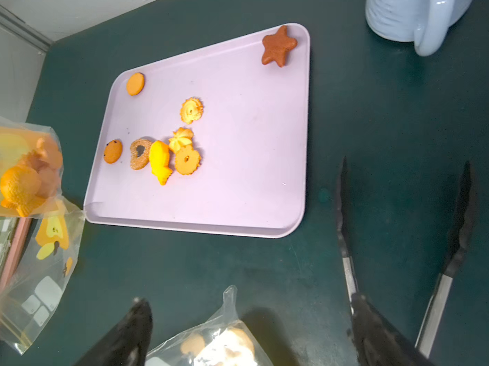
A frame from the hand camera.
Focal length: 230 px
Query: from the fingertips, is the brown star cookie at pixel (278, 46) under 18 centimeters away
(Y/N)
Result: N.
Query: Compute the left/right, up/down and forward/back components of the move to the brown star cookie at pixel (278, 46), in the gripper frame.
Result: Right by 3.5 centimeters, up by 10.0 centimeters, forward by 30.1 centimeters.
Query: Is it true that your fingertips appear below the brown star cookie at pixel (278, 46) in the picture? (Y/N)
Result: Y.
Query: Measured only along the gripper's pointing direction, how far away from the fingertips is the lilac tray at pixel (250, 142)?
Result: 24.2 centimeters.
